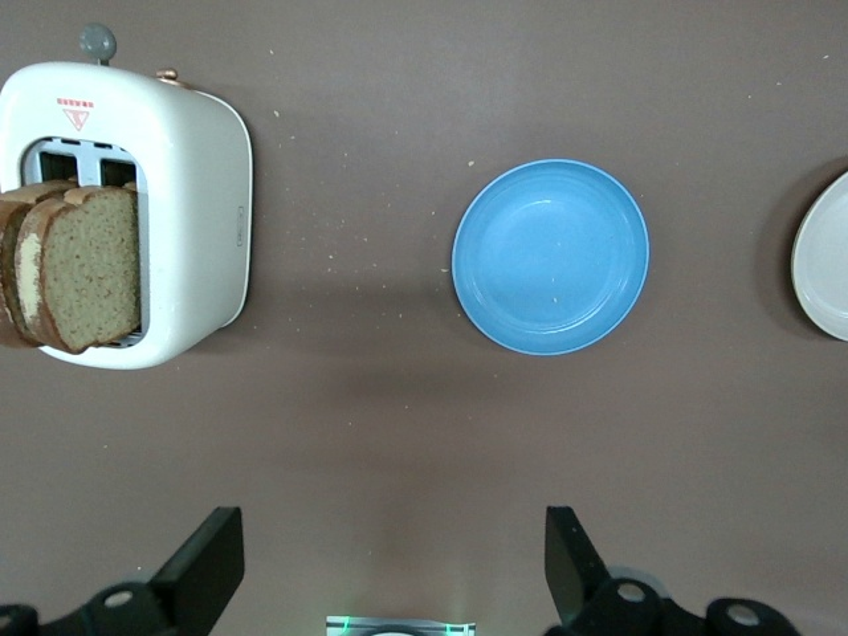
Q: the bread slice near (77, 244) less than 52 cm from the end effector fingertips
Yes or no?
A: yes
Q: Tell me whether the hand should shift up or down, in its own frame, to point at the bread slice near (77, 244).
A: up
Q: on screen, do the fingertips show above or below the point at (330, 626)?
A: above
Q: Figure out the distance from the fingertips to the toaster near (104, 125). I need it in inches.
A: 14
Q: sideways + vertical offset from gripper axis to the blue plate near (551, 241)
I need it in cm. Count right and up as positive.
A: [14, 11]
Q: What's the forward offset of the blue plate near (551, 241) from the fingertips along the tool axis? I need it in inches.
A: 15
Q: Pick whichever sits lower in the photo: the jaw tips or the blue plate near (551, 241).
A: the jaw tips
